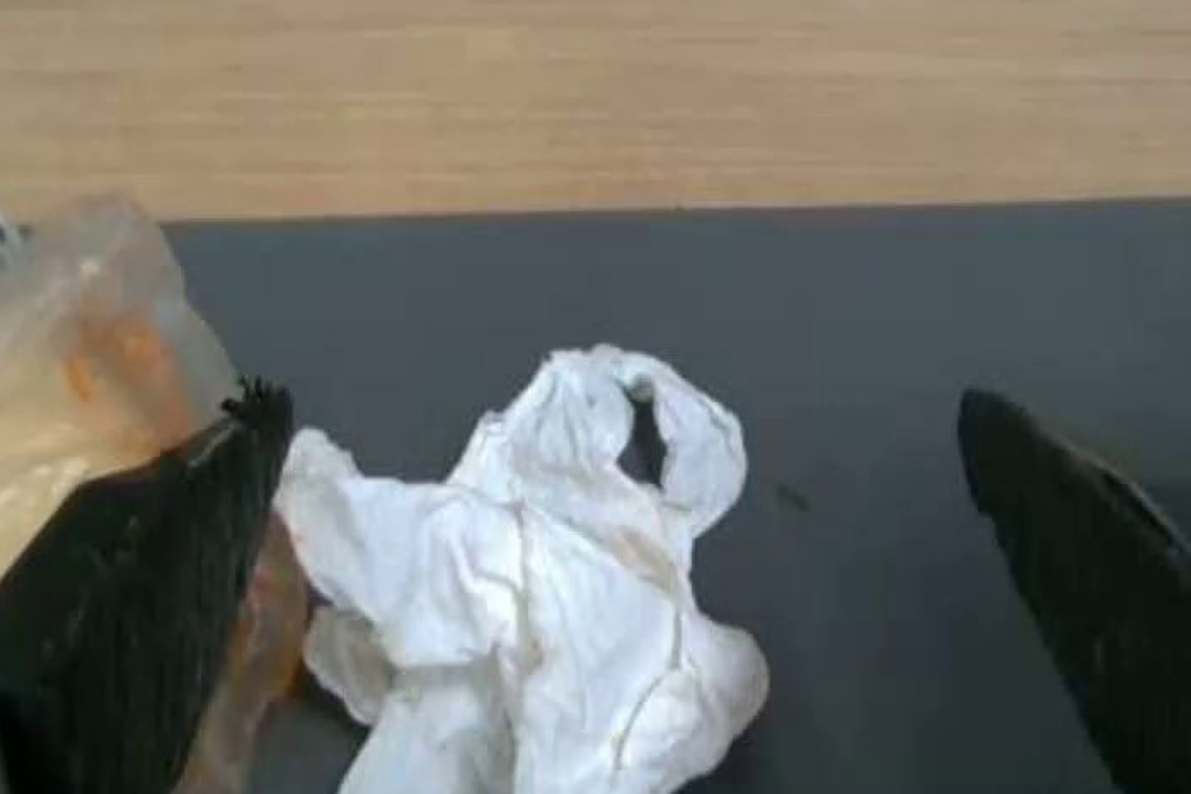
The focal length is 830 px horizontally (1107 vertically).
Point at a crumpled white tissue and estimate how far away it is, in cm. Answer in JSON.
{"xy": [529, 656], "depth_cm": 13.4}
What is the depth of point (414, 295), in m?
0.219
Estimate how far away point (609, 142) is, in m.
0.273
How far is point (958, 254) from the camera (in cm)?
25.8
